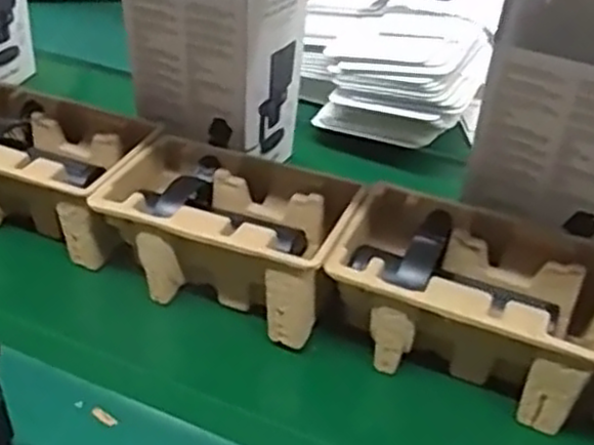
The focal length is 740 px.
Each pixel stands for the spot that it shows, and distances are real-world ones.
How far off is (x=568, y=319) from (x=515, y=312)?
90mm

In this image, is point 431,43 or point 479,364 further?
point 431,43

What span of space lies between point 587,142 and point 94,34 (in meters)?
0.850

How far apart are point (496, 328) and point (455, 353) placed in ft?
0.270

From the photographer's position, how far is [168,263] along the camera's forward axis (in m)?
0.676

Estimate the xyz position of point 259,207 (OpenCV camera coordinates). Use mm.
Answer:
(-36, -14, 709)

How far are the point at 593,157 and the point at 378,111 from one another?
0.300 metres

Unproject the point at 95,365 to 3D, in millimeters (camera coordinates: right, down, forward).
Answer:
(-190, 135, 685)

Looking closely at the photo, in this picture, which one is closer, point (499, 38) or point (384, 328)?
point (384, 328)

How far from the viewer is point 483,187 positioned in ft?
2.487

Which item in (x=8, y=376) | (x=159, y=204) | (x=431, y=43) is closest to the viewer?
(x=8, y=376)

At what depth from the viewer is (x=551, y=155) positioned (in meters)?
0.713

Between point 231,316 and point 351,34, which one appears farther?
point 351,34

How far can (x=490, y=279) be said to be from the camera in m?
0.654

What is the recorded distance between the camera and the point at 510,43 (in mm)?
694

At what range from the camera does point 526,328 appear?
570 mm

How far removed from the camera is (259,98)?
81.1cm

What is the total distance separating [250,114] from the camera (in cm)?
81.1

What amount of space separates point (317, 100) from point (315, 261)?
42.6cm

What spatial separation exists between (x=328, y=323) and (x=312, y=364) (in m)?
0.041

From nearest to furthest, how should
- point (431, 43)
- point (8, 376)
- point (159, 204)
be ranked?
point (8, 376), point (159, 204), point (431, 43)

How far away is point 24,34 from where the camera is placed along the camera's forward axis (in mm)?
1047

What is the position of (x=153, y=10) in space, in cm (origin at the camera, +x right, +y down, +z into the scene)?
(-15.4, -22.6, 78.5)
